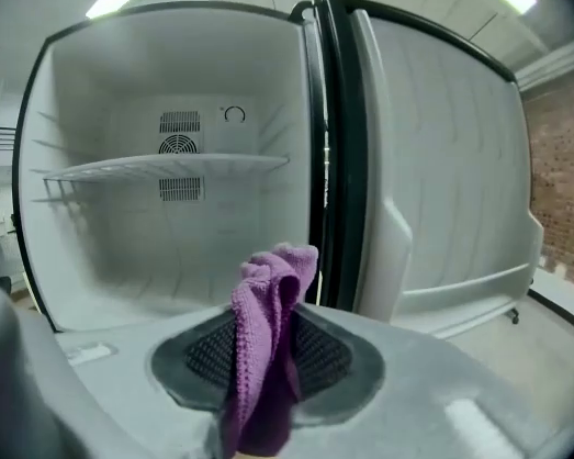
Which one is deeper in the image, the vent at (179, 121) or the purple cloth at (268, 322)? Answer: the vent
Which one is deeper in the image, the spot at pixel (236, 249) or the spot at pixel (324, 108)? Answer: the spot at pixel (236, 249)
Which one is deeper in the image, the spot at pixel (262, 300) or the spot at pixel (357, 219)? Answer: the spot at pixel (357, 219)
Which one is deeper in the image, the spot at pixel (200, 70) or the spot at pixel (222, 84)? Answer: the spot at pixel (222, 84)
